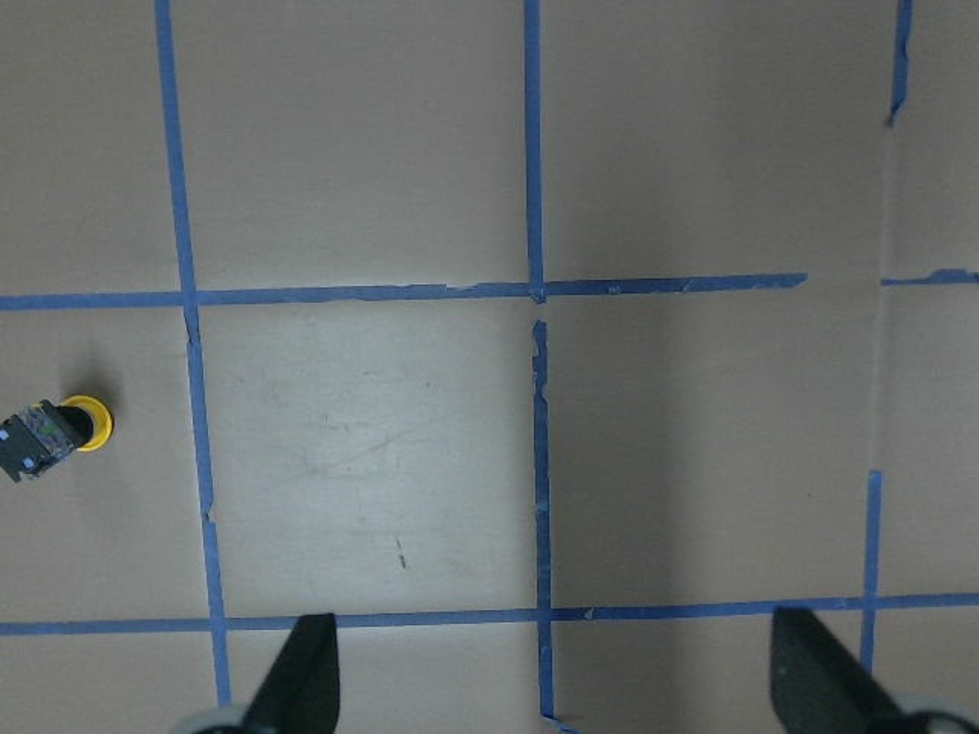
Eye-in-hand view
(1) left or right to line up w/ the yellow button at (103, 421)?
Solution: Left
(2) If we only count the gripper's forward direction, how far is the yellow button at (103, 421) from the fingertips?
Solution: 33.4 cm
